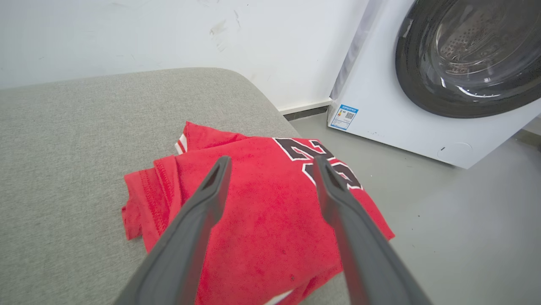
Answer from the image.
Prompt: how far is the spot at pixel (389, 59) from the garment @ (262, 211) in real life
Report lengths in mm.
Response: 713 mm

Prompt: Can you tell how far the garment @ (262, 211) is from the camera (mm)?
Response: 164 mm

Prompt: How much deeper does the spot at pixel (84, 29) sit in the image than the spot at pixel (261, 178) (mm)?
Response: 200 mm

Prompt: What depth would a depth sensor at the camera report for the spot at pixel (402, 41) (mm)?
Response: 595 mm

Prompt: Guess how far the spot at pixel (47, 268) is from the lens. Report lengths in mm.
Response: 135 mm

Prompt: Is the spot at pixel (389, 59) nearer the camera than the spot at pixel (247, 87) is?
Response: Nope

